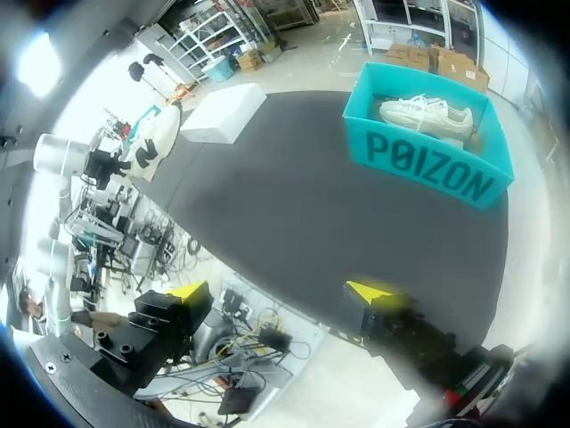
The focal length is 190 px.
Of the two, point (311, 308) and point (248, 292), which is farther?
point (248, 292)

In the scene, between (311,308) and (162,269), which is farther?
(162,269)

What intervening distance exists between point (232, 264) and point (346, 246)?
30.8cm

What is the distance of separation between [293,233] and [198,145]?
69.0cm

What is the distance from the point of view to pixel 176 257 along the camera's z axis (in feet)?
5.693

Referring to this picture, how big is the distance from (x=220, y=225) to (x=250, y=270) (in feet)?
0.612

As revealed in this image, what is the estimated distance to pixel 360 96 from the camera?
0.380 metres

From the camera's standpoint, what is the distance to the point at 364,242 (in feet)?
1.245

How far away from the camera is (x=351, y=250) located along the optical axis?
38.8 cm

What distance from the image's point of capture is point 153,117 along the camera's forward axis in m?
0.376

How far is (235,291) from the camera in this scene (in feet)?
3.911

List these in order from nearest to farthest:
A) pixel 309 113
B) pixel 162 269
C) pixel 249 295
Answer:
pixel 309 113
pixel 249 295
pixel 162 269

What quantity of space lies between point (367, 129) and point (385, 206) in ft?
0.581

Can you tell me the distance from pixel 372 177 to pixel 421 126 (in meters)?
0.208

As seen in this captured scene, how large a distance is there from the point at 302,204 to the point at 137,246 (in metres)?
2.019

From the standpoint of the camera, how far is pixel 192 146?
85.0cm

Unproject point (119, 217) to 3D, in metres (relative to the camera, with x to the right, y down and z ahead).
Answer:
(-2.100, 0.010, 1.821)

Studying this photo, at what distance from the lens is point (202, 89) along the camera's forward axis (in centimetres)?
351.6

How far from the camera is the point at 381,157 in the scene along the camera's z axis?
37.1cm

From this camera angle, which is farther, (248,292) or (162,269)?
(162,269)

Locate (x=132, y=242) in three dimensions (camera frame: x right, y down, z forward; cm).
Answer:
(-164.0, 29.7, 161.6)

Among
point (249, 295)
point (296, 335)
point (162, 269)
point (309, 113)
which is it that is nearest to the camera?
point (309, 113)

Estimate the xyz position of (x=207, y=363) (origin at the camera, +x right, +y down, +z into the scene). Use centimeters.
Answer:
(-43.0, 87.6, 80.6)
